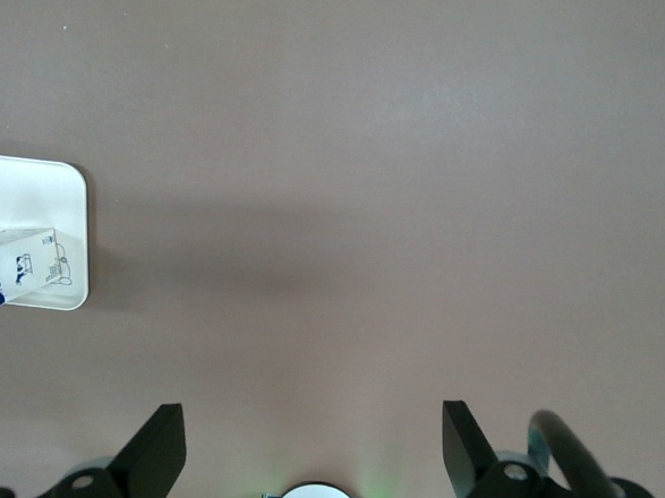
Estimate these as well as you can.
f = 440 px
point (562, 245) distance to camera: 61.2 cm
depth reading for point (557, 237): 61.0 cm
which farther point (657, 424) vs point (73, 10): Point (657, 424)
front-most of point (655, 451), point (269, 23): Point (269, 23)
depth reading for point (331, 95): 58.1 cm
